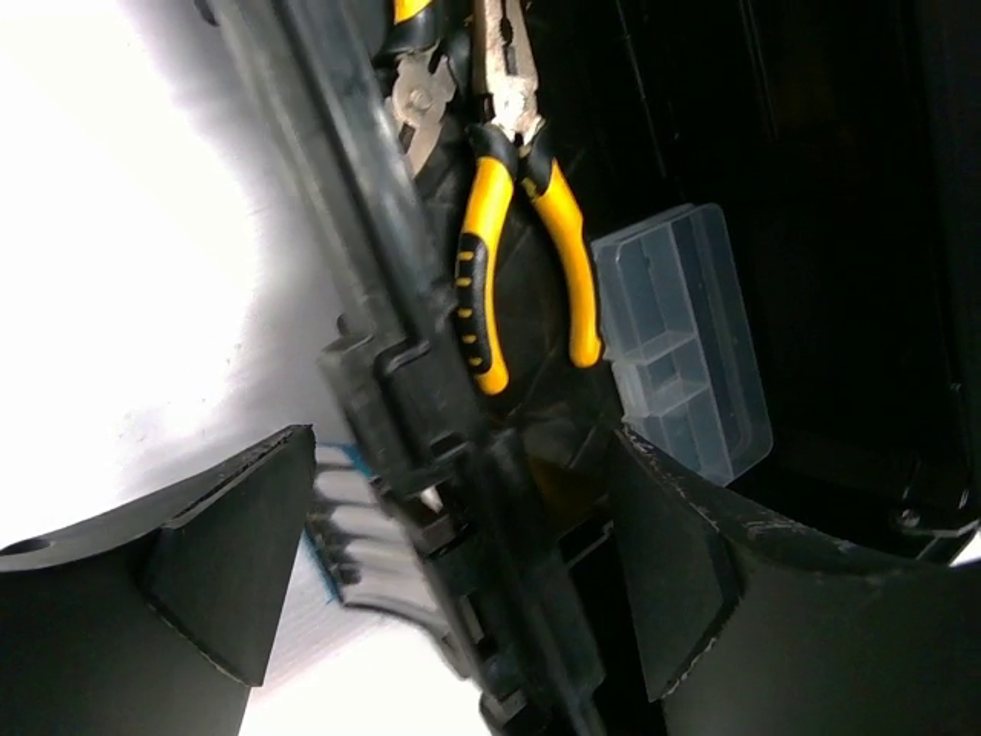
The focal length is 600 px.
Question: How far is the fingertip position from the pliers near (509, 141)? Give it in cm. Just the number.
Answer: 11.7

